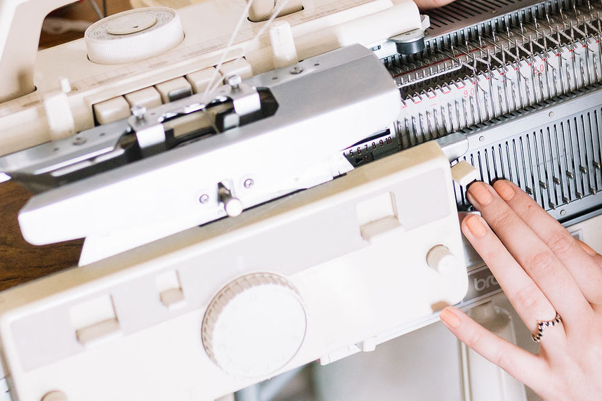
gripper aperture needed for the numbered dial located at <254, 326> (centimeters)?
5.0

